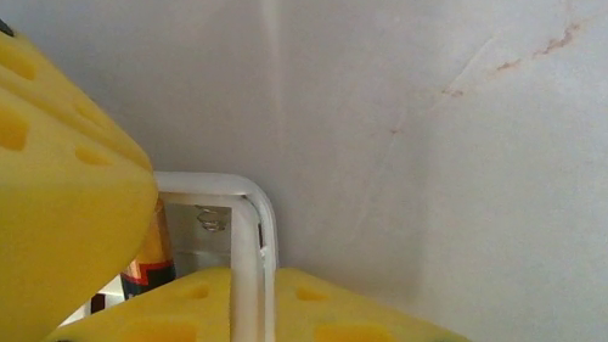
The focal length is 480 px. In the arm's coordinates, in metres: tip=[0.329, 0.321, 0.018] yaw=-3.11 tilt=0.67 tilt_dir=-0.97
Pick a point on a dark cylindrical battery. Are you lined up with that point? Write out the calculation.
Dark cylindrical battery: at (151, 257)
Going straight down, the gripper lands at: (255, 291)
Error right in the image ≈ -0.015 m
Error up in the image ≈ 0.007 m
Image right, in the arm's axes = (cos(yaw), sin(yaw)) = (cos(-3.11), sin(-3.11)) = (-1.000, -0.032)
Image up, in the arm's axes = (-sin(yaw), cos(yaw)) = (0.032, -1.000)
Move = error right · image right + error up · image up = -0.015 · (-1.000, -0.032) + 0.007 · (0.032, -1.000) = (0.015, -0.007) m
New position = tip + move = (0.329, 0.321) + (0.015, -0.007) = (0.344, 0.314) m
Length of the move = √(0.015² + (-0.007)²) = 0.017 m
Lined up (within 0.02 m)? 0.017 < 0.02, so yes
